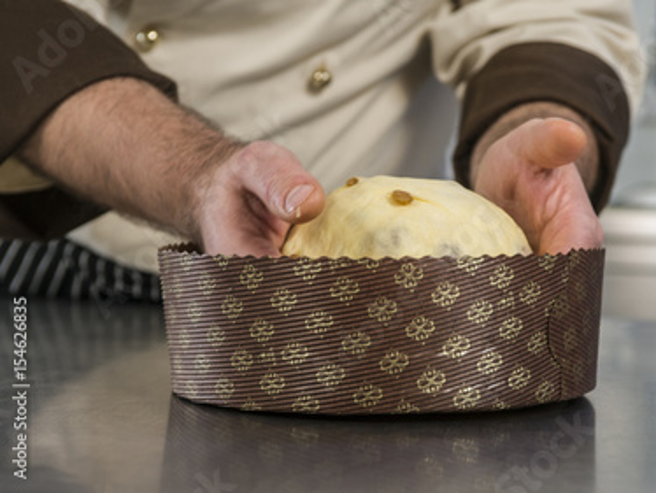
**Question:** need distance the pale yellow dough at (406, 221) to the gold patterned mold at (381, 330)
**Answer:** ~8.4 cm

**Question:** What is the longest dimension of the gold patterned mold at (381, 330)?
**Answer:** ~21.4 cm

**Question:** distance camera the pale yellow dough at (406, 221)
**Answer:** ~82.2 cm

